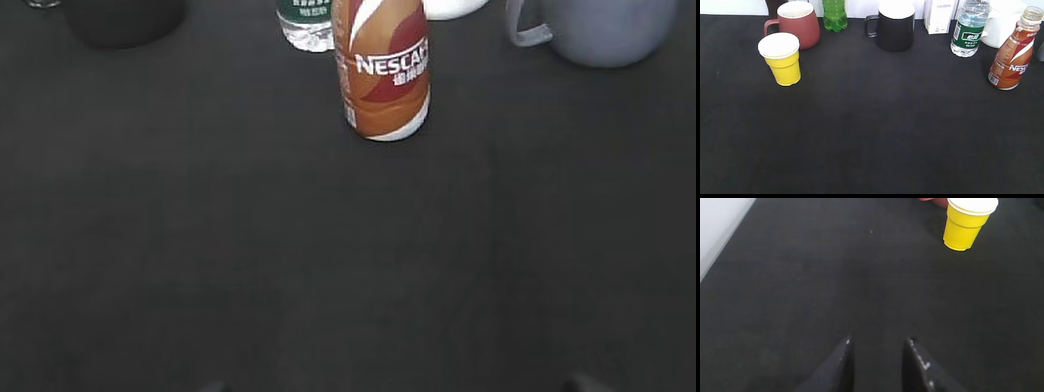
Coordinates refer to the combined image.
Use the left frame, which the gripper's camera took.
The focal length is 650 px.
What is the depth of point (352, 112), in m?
0.377
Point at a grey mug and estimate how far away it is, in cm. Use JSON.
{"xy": [603, 27], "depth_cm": 38.9}
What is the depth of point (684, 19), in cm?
43.6
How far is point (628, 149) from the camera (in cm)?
37.2
